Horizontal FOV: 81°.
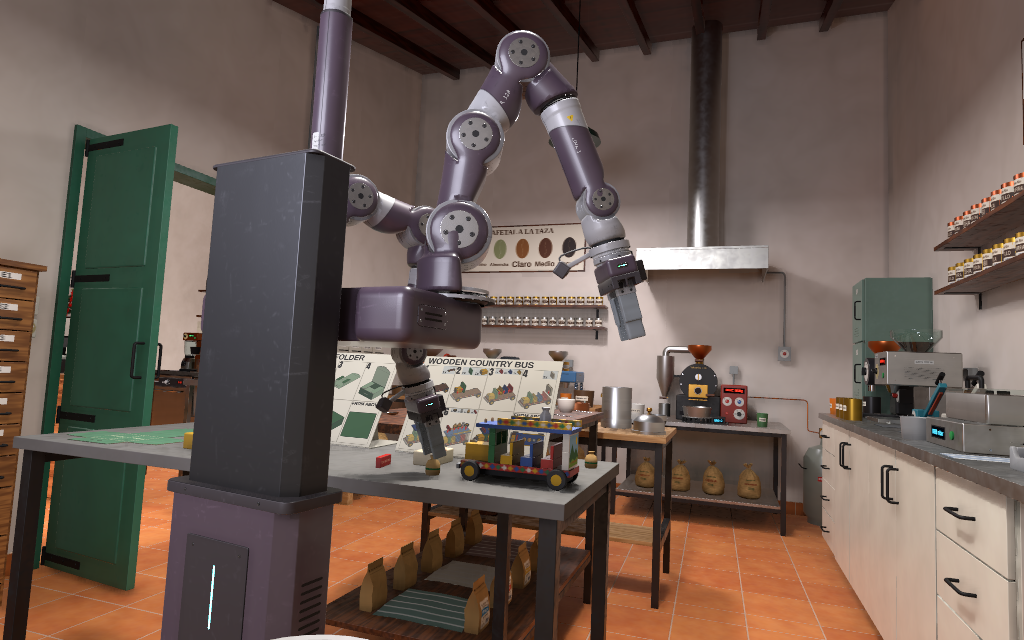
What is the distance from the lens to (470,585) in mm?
2312

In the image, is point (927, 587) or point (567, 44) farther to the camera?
point (567, 44)

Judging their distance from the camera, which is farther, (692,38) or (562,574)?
(692,38)

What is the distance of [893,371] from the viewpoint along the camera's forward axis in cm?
316.8

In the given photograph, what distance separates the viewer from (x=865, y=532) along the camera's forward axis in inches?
105.92

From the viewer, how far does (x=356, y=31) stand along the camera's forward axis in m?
5.172

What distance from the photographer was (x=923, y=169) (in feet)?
13.406

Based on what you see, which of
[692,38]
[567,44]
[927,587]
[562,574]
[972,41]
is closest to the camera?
[927,587]

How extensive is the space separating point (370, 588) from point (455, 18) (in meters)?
4.462

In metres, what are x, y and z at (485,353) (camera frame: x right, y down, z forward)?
(-0.250, 0.317, 5.684)

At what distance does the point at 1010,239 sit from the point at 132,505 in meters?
4.007

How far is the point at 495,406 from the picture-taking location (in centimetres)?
162.1

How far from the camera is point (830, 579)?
11.066 feet

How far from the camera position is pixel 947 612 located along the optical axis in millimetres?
1691

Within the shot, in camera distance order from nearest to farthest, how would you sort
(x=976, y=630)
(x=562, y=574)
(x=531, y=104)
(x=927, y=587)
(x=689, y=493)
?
(x=531, y=104), (x=976, y=630), (x=927, y=587), (x=562, y=574), (x=689, y=493)

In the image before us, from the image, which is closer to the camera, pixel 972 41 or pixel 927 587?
pixel 927 587

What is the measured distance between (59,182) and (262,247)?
9.865ft

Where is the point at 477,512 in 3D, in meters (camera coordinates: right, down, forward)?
(-0.169, 0.941, 2.939)

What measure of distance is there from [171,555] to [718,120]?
17.243 ft

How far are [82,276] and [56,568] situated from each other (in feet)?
4.728

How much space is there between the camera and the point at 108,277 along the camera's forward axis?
297.6 centimetres

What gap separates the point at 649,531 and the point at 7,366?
2.995 metres

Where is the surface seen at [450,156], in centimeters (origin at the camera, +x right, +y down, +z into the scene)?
(-10.0, -26.5, 97.6)
